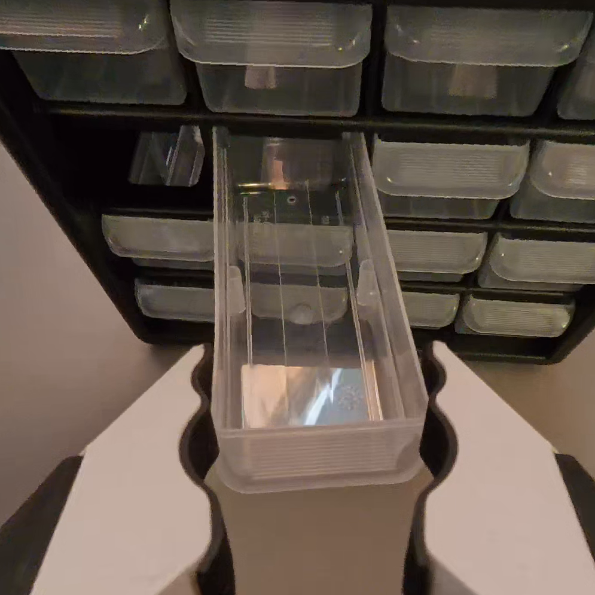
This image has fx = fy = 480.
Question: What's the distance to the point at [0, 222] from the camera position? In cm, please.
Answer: 38.2 centimetres

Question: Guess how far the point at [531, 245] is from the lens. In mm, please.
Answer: 217 millimetres

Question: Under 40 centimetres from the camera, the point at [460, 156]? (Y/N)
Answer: Y

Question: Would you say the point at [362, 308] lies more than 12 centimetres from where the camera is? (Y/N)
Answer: Y

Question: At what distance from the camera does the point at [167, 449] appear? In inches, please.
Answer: 3.5 inches

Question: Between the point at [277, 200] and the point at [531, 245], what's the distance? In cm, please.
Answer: 11.5 centimetres

